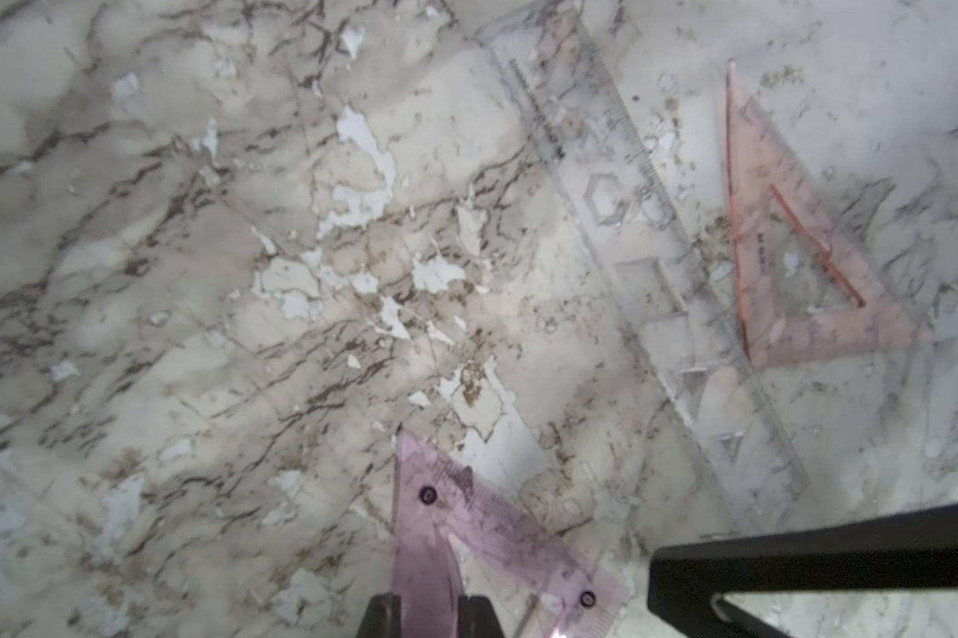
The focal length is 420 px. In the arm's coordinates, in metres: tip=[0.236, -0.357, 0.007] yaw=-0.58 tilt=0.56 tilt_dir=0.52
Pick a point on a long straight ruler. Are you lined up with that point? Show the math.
Long straight ruler: at (541, 48)
Spot straight below the gripper: (423, 616)
Gap right in the image: about 0.029 m
Gap up in the image: about 0.127 m
Image right, in the arm's axes = (cos(yaw), sin(yaw)) = (cos(-0.58), sin(-0.58)) = (0.836, -0.548)
Image up, in the arm's axes = (-sin(yaw), cos(yaw)) = (0.548, 0.836)
Move = gap right * image right + gap up * image up = 0.029 * (0.836, -0.548) + 0.127 * (0.548, 0.836) = (0.094, 0.090) m
Target = tip + move = (0.236, -0.357) + (0.094, 0.090) = (0.330, -0.267) m
Distance to move = sqrt(0.094^2 + 0.090^2) = 0.130 m
Lined up (within 0.02 m)? 0.130 >= 0.02, so no
